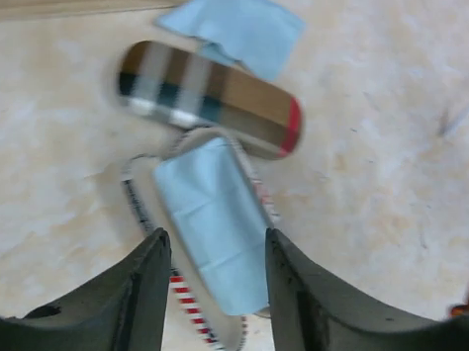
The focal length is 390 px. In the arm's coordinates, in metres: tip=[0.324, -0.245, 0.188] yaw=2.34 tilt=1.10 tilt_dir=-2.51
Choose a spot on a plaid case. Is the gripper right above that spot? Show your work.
Plaid case: pixel (169, 85)
Spot straight below the gripper: (166, 255)
Gap right in the picture: about -0.007 m
Gap up in the picture: about 0.125 m
Picture right, in the arm's axes = (cos(yaw), sin(yaw)) = (cos(2.34), sin(2.34)) = (-0.696, 0.718)
Picture up, in the arm's axes = (-sin(yaw), cos(yaw)) = (-0.718, -0.696)
Move = gap right * picture right + gap up * picture up = -0.007 * (-0.696, 0.718) + 0.125 * (-0.718, -0.696) = (-0.085, -0.092) m
New position = tip + move = (0.324, -0.245) + (-0.085, -0.092) = (0.239, -0.337) m
Length of the move = sqrt((-0.085)^2 + (-0.092)^2) = 0.125 m
Lined up (within 0.02 m)? 0.125 >= 0.02, so no
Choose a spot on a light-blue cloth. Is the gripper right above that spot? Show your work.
Light-blue cloth: pixel (214, 208)
Spot straight below the gripper: (166, 255)
Gap right in the picture: about 0.035 m
Gap up in the picture: about 0.037 m
Picture right, in the arm's axes = (cos(yaw), sin(yaw)) = (cos(2.34), sin(2.34)) = (-0.696, 0.718)
Picture up, in the arm's axes = (-sin(yaw), cos(yaw)) = (-0.718, -0.696)
Move = gap right * picture right + gap up * picture up = 0.035 * (-0.696, 0.718) + 0.037 * (-0.718, -0.696) = (-0.051, -0.001) m
New position = tip + move = (0.324, -0.245) + (-0.051, -0.001) = (0.273, -0.246) m
Length of the move = sqrt((-0.051)^2 + (-0.001)^2) = 0.051 m
Lined up (within 0.02 m)? 0.051 >= 0.02, so no
